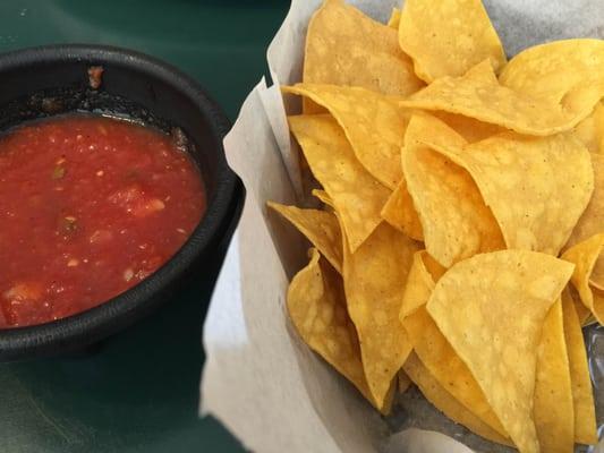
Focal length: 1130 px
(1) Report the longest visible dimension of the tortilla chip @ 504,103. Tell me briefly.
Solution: Estimated 0.070 metres.
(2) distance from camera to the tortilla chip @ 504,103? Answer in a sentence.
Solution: It's about 0.420 metres away.
